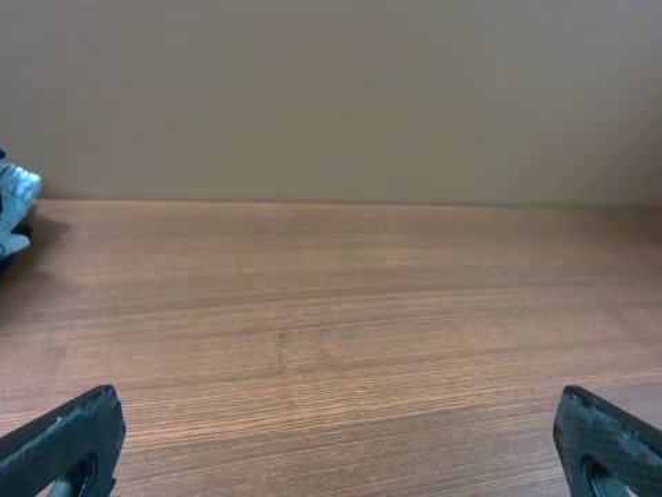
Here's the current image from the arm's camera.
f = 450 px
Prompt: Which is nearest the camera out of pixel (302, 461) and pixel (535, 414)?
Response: Pixel (302, 461).

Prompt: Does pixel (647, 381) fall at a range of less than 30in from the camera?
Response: Yes.

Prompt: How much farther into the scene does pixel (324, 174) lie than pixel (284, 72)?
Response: 3.4in.

